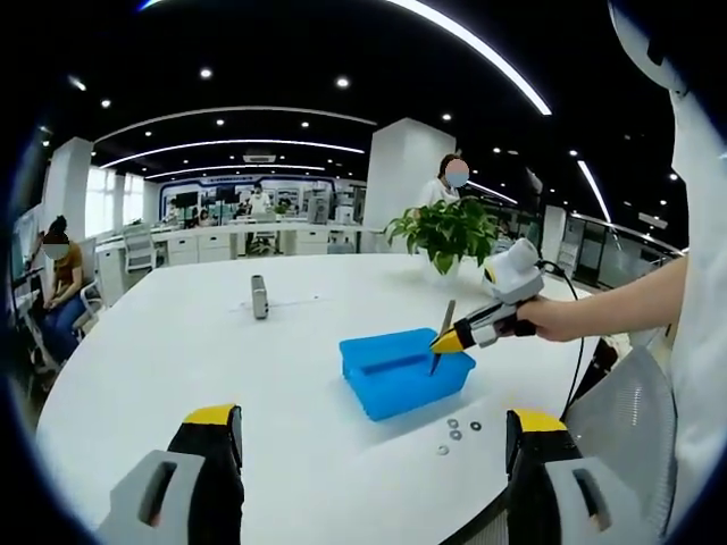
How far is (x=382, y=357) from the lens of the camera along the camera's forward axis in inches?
14.45

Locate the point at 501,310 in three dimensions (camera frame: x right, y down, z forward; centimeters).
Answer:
(16.2, 2.2, 28.3)

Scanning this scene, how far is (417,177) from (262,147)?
379.0 centimetres

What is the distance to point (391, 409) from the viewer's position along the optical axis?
26.2 cm

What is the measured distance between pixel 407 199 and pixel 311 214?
4.409ft

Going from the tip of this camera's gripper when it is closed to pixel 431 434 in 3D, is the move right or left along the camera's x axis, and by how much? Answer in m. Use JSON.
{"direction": "right", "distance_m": 0.061}

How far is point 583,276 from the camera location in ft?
12.290

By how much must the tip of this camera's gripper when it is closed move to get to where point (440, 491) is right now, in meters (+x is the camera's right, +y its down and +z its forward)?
(0.058, 0.136, 0.055)

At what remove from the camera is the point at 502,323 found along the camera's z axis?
0.277m

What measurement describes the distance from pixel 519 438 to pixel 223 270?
3.181ft

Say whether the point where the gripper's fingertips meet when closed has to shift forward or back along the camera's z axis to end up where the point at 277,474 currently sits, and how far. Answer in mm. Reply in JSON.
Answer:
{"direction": "forward", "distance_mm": 56}

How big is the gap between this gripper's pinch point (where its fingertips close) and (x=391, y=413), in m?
0.176

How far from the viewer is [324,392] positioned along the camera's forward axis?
30.2 centimetres

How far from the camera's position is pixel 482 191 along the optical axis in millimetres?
4485

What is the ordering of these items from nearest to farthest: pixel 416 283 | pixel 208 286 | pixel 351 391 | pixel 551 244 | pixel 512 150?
pixel 351 391 → pixel 208 286 → pixel 416 283 → pixel 512 150 → pixel 551 244

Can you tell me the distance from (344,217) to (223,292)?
9.917ft

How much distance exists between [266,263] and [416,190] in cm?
248.1

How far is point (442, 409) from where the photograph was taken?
289 mm

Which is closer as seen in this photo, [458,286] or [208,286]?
[208,286]

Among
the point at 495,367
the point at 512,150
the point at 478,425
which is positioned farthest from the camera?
the point at 512,150

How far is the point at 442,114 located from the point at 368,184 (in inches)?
63.45

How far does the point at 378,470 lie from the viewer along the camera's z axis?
19.6cm

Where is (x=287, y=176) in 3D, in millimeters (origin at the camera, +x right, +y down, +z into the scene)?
(-2059, -2703, 4771)

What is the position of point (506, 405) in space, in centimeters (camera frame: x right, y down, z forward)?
(19.0, 16.6, 28.9)

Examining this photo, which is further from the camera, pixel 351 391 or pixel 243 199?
pixel 243 199

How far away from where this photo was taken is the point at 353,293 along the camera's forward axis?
2.252 feet

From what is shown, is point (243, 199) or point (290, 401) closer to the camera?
point (290, 401)
